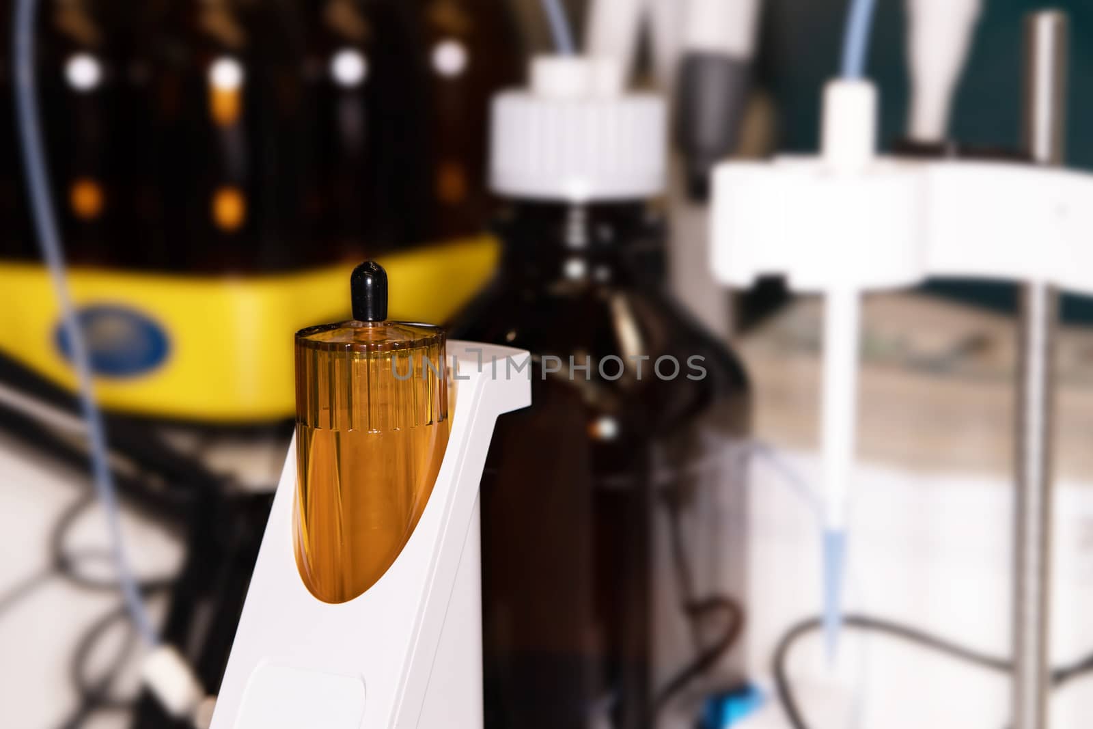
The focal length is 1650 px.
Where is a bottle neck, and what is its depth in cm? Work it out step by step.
Position in the image: (583, 240)
Edge pixels: (502, 237), (661, 242)
Apparent size = √((661 − 502)² + (242 − 237)²) = 159 px
Real size ≈ 4.9 cm
Depth = focal length × real size / apparent size = 1650 × 4.9 / 159 = 50.8 cm
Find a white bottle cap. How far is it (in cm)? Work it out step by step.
Position in the image: (577, 134)
Edge pixels: (492, 132), (667, 141)
Apparent size = √((667 − 492)² + (141 − 132)²) = 175 px
Real size ≈ 5.3 cm
Depth = focal length × real size / apparent size = 1650 × 5.3 / 175 = 50.0 cm
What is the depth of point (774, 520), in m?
0.612
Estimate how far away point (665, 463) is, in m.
0.528
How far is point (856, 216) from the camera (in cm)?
43.3
